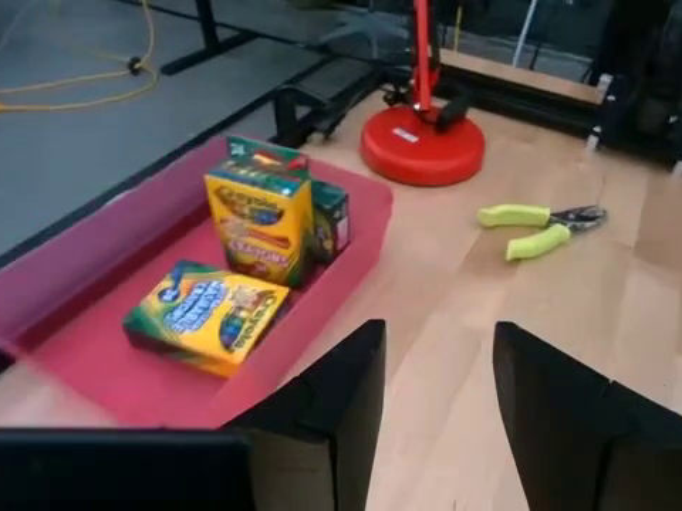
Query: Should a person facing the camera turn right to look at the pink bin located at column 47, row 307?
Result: Yes
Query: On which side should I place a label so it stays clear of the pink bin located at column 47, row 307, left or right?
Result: Right
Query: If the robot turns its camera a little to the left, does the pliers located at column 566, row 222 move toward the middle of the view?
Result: No
